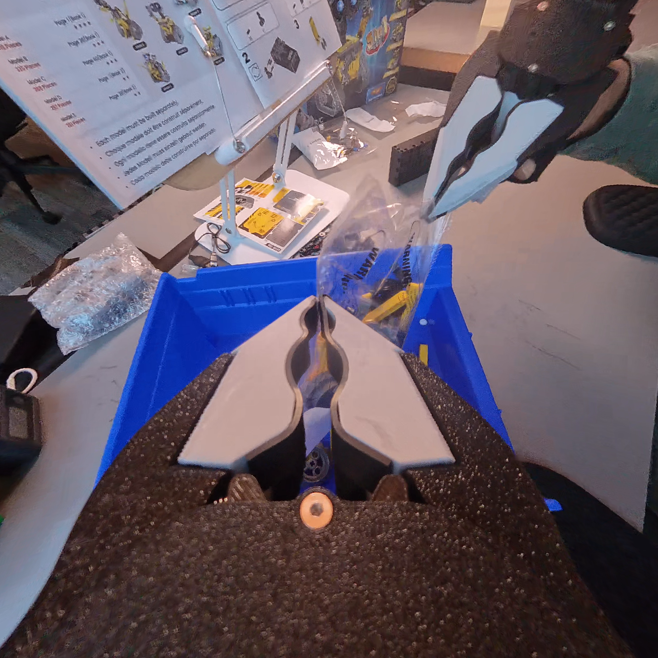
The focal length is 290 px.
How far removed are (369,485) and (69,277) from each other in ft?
1.525

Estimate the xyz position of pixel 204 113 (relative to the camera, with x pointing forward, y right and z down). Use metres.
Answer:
(0.254, -0.111, -0.192)

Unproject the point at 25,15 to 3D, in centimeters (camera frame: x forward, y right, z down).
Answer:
(16.8, -18.1, -18.7)

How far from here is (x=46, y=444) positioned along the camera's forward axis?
11.68 inches

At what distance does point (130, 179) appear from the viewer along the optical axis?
0.217 metres

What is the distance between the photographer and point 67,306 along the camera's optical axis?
13.45 inches

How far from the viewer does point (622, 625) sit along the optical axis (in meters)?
0.194

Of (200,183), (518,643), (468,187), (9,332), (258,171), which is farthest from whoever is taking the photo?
(258,171)

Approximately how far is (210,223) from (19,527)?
0.414 m

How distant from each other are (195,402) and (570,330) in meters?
0.401

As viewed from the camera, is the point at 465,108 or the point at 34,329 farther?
the point at 34,329

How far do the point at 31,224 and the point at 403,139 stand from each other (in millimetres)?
2195

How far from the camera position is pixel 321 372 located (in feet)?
0.529

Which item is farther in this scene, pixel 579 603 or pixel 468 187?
pixel 468 187

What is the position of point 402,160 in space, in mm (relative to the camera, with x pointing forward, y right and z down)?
(451, 115, -264)

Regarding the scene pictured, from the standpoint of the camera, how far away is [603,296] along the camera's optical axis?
0.350 meters

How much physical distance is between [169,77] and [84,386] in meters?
0.328

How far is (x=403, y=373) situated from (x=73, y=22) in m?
0.301

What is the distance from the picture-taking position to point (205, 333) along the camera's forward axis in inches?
12.97

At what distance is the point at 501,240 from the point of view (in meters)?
0.409

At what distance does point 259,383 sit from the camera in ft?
0.278

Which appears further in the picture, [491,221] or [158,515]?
[491,221]

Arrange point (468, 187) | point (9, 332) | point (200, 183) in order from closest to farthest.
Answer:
1. point (468, 187)
2. point (200, 183)
3. point (9, 332)
